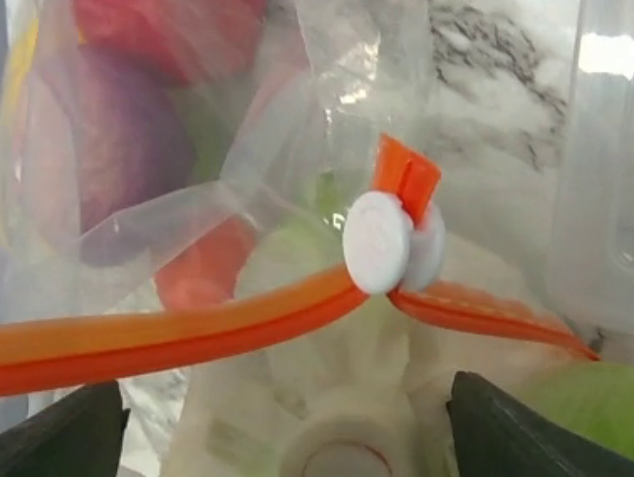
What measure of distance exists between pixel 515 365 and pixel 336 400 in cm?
4.5

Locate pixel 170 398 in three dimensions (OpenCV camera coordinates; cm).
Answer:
(-7.8, 8.5, 34.4)

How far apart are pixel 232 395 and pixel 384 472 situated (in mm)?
41

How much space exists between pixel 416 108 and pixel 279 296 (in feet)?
0.39

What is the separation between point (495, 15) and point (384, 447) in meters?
0.13

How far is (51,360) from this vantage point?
10.1 centimetres

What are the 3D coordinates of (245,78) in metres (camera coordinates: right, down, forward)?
(-0.027, -0.060, 0.255)

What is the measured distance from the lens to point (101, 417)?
0.13 metres

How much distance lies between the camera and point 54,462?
0.342 feet

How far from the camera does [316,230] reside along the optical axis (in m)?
0.17

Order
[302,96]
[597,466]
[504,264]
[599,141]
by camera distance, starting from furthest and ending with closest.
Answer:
[302,96] > [504,264] > [599,141] > [597,466]

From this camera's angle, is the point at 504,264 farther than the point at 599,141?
Yes

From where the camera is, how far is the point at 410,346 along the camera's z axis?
14.5 cm

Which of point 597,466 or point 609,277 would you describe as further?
point 609,277

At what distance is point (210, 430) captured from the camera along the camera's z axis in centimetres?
14.8

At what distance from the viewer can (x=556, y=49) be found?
183 mm

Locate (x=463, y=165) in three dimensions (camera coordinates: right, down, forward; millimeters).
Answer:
(45, -22, 207)

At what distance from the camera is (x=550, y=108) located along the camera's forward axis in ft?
0.61

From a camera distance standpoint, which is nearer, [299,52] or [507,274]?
[507,274]

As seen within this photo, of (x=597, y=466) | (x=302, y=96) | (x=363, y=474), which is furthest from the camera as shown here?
(x=302, y=96)

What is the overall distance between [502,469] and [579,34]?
0.12 meters

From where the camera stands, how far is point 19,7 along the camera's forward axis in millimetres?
412

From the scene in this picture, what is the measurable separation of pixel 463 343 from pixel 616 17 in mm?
92
